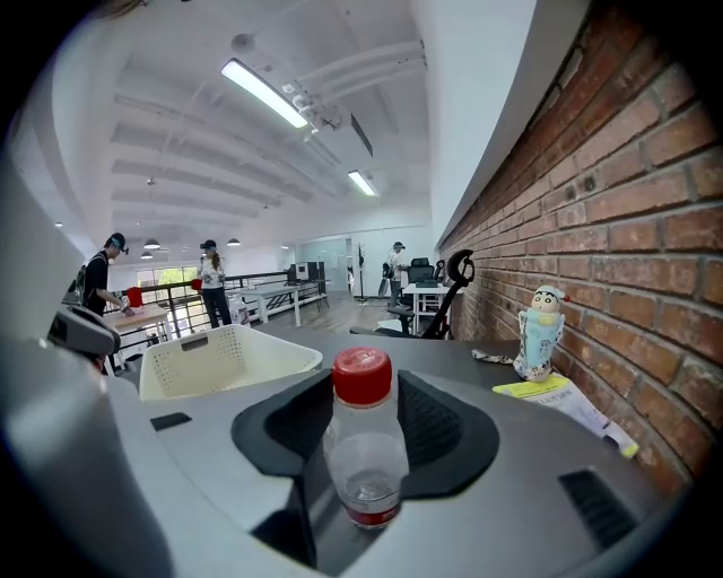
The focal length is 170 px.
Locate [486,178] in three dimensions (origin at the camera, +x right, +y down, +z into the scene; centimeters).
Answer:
(56.8, -50.9, 61.6)

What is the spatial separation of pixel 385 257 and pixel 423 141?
3.16 meters

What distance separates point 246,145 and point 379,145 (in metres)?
2.43

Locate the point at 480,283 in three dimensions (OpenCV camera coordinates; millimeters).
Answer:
(797, -28, 1040)

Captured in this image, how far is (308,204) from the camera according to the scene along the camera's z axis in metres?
5.54

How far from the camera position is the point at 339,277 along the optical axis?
18.534ft

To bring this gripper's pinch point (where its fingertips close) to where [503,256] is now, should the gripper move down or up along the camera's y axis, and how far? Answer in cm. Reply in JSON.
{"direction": "up", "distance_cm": 20.2}

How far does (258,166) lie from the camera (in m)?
3.25

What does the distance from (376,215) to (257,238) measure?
451.7 centimetres

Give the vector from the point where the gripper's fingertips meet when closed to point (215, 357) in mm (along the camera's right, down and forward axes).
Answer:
(-387, 130, 241)

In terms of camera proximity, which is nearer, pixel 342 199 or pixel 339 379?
pixel 339 379

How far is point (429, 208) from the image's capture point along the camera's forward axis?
434.5 centimetres

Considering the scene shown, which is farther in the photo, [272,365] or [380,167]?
[380,167]

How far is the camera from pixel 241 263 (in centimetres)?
537.0

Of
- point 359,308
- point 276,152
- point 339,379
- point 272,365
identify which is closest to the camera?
point 339,379

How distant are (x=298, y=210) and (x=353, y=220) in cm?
217.0

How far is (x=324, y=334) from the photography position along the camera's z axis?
689 millimetres

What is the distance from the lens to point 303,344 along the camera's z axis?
593 mm

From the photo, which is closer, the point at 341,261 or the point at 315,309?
the point at 315,309

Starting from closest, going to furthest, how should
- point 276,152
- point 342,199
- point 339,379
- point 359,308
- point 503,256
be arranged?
point 339,379 → point 503,256 → point 276,152 → point 359,308 → point 342,199

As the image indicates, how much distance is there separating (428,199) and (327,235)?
334.6cm

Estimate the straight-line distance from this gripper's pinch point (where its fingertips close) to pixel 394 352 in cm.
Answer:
45.3

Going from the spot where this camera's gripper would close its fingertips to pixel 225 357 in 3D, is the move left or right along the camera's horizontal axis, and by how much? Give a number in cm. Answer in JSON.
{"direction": "left", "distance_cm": 37.2}

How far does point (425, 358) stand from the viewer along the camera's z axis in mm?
471

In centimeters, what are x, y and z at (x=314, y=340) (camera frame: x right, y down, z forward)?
(-19.3, 20.4, 63.4)

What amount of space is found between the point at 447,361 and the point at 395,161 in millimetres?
3859

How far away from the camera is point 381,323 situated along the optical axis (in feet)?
7.60
